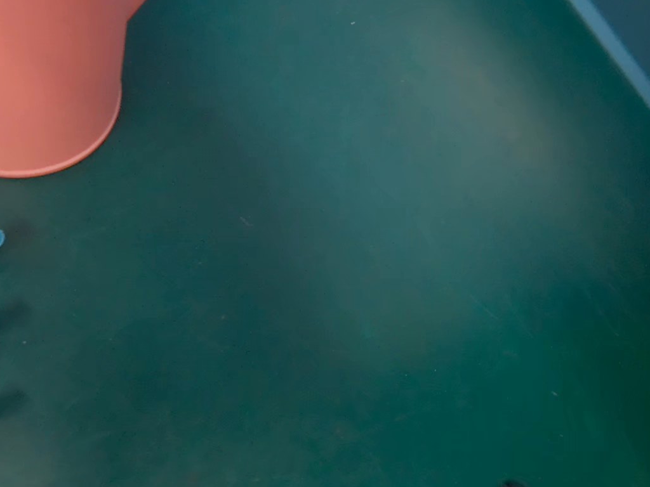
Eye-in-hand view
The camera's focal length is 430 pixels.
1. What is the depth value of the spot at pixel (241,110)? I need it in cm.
24
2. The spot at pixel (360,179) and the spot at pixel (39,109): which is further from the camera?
spot at pixel (360,179)
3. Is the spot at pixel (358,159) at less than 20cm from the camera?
No.
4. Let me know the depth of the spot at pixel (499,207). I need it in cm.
32
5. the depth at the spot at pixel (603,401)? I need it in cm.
32
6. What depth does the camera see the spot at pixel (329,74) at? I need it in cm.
27
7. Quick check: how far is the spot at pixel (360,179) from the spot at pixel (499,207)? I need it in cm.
11
